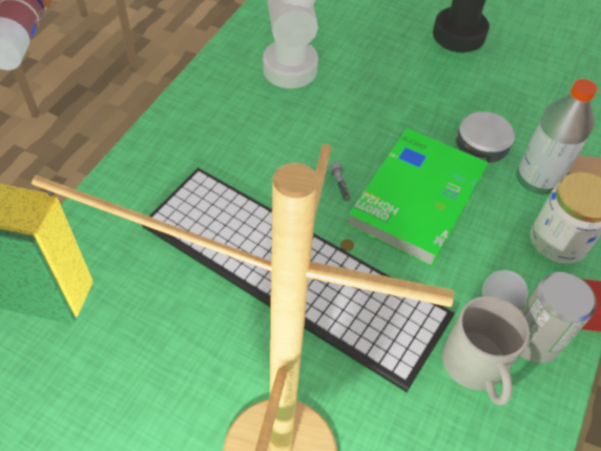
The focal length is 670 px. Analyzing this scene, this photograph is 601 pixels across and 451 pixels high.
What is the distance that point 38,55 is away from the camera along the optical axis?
2.378m

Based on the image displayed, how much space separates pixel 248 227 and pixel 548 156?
438mm

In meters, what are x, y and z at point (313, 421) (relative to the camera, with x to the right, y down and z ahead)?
(0.015, 0.232, 0.794)

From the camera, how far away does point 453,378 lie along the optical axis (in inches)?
33.39

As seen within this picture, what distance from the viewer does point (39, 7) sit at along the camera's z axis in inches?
38.14

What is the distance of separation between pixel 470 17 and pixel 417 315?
57.5 cm

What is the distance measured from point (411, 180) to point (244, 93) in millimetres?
332

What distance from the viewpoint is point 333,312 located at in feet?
2.874

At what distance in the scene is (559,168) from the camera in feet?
3.210

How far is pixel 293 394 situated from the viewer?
23.67 inches

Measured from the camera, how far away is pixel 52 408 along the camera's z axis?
0.802 metres

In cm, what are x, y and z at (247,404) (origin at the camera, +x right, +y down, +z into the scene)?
(-6.5, 21.9, 81.7)

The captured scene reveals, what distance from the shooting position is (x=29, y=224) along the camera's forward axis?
419 mm

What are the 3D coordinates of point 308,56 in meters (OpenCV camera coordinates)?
(0.013, -0.288, 1.138)

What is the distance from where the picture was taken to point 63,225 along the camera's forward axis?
45.3 centimetres
